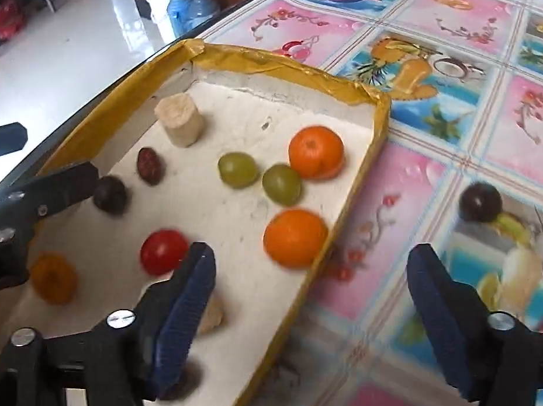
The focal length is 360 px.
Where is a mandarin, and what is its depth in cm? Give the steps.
Location: (317, 151)
Opposite edges: (288, 152), (343, 152)
Size in the image = 343 - 288 = 55 px
Physical size ~ 3.5 cm
Distance = focal length * physical size / size in the image = 360 * 3.5 / 55 = 22.9 cm
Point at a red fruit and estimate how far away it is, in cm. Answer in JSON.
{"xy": [165, 248], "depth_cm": 18.1}
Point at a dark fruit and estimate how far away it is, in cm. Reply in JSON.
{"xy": [480, 201], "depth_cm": 19.4}
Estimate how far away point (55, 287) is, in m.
0.167
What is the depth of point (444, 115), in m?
0.269
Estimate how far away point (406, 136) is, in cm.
25.7
